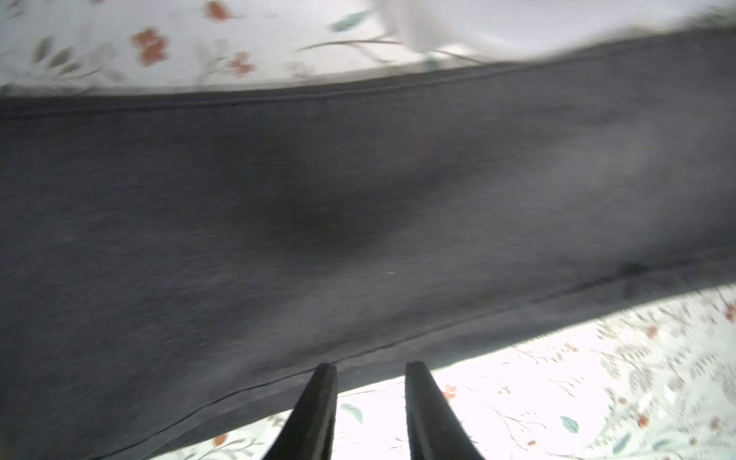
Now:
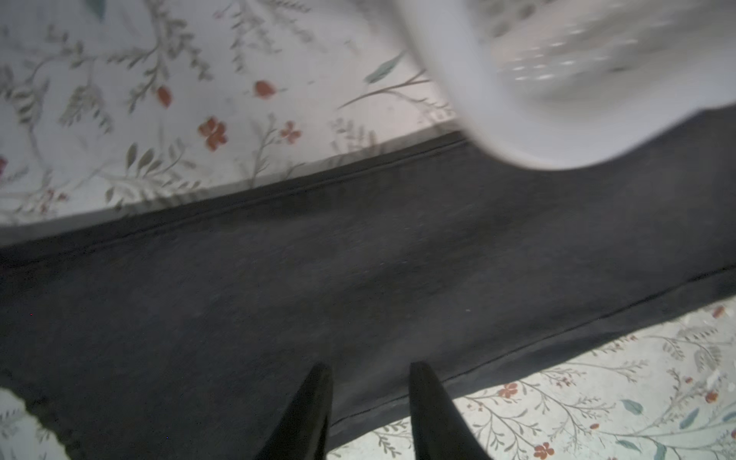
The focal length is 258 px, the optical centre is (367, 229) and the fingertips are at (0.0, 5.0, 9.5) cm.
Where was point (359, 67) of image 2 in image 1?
[325, 12]
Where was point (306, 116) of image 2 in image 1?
[261, 51]
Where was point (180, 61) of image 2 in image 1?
out of view
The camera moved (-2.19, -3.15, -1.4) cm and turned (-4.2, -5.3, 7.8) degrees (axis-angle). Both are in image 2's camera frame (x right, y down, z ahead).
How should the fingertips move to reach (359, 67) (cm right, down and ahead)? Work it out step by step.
Same point in image 1: (325, 12)
Lens distortion: small
Corrected for the turn = (325, 12) rotated by (4.2, 5.3, -7.8) degrees = (315, -12)
Shift in y = -12 - 67 = -79 px
Pixels from centre = -12 - 229 = -241 px
Depth = (focal length * move down - pixels from centre * move ahead) / shift = (258 * (-3.15) - (-241) * (-1.4)) / (-79) = (-812.7 - 337.4) / (-79) = -1150.1 / (-79) = 14.6 cm
Right of the camera ~ -0.4 cm
Down from the camera ~ -8.6 cm
From the fingertips = (right, down, depth) - fingertips = (-0.4, -8.6, 14.6) - (0.0, 5.0, 9.5) = (-0.4, -13.6, 5.1) cm
If I closed now, would that point be between the fingertips? no
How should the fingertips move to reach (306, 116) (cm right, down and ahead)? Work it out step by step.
Same point in image 1: (261, 51)
Lens distortion: small
Corrected for the turn = (261, 51) rotated by (4.2, 5.3, -7.8) degrees = (259, 44)
Shift in y = 44 - 116 = -72 px
Pixels from centre = 44 - 229 = -185 px
Depth = (focal length * move down - pixels from centre * move ahead) / shift = (258 * (-3.15) - (-185) * (-1.4)) / (-72) = (-812.7 - 259) / (-72) = -1071.7 / (-72) = 14.9 cm
Right of the camera ~ -3.5 cm
Down from the camera ~ -6.1 cm
From the fingertips = (right, down, depth) - fingertips = (-3.5, -6.1, 14.9) - (0.0, 5.0, 9.5) = (-3.5, -11.1, 5.4) cm
If I closed now, would that point be between the fingertips? no
